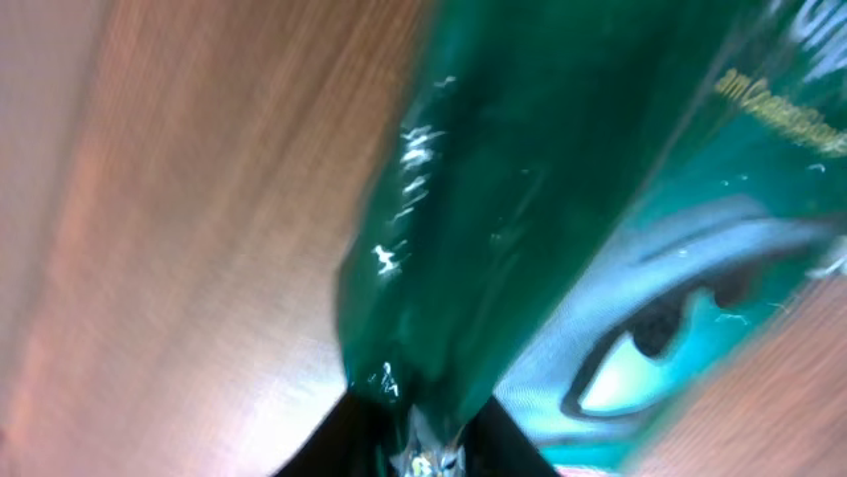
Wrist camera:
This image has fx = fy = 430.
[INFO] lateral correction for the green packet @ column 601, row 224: right
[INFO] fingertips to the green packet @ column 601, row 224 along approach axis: 9 centimeters
